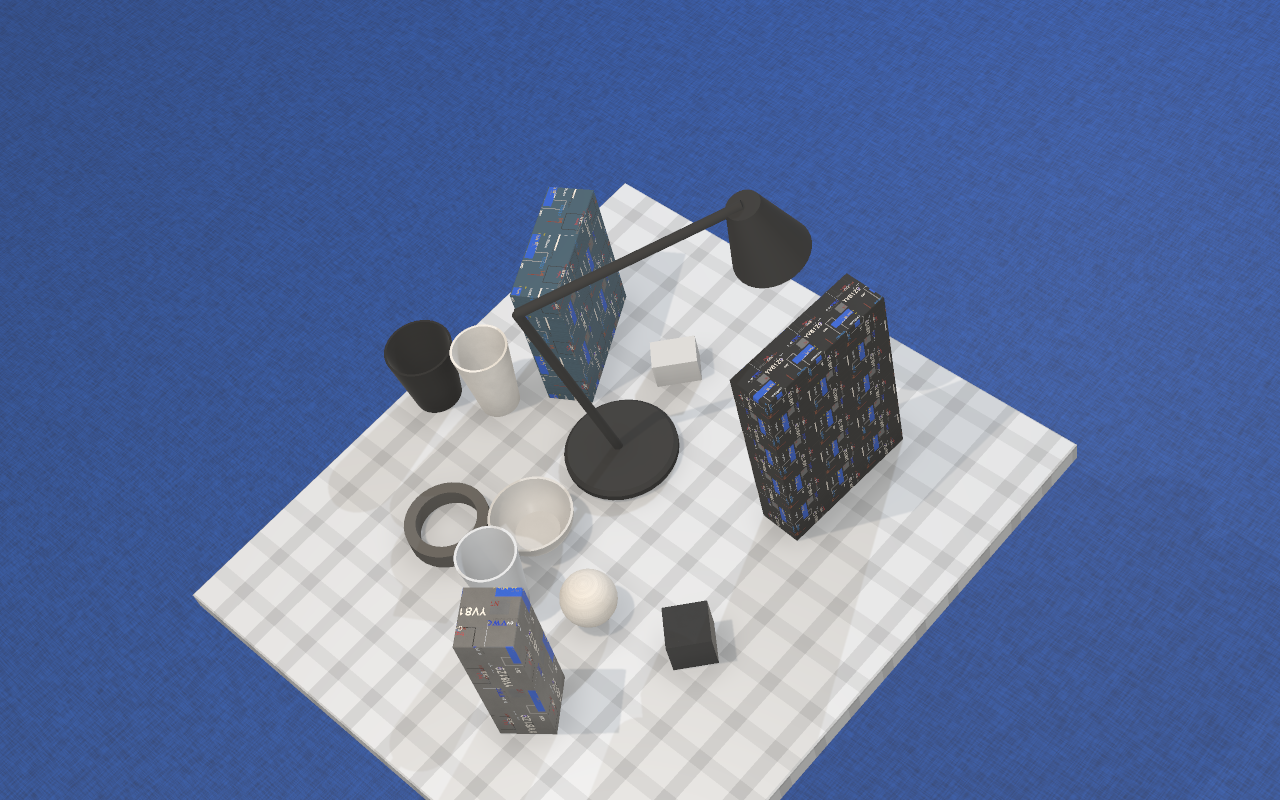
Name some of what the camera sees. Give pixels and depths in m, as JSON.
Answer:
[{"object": "box", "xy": [509, 660], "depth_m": 2.013}, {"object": "cup", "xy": [490, 559], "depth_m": 2.237}]

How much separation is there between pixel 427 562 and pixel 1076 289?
1330 mm

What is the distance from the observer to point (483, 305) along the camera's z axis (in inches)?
132.40

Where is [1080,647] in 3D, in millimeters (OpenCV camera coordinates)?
(633, 356, 2788)

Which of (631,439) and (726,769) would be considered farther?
(631,439)

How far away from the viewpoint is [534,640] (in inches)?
81.39

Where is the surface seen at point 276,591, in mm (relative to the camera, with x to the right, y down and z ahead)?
(-437, 230, 2332)

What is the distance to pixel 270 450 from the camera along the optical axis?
10.716ft

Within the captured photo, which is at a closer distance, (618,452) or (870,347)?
(870,347)

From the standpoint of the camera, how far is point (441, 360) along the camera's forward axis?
2.452m

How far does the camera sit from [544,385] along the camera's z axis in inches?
94.54

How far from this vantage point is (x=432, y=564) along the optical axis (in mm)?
2308

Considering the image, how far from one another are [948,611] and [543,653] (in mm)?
942

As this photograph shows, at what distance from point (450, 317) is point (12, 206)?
3.196 ft

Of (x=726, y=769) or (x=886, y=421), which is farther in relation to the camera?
(x=886, y=421)

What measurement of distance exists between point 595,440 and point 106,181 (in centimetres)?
173.6

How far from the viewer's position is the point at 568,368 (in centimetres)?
235.5

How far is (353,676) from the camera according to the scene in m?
2.244
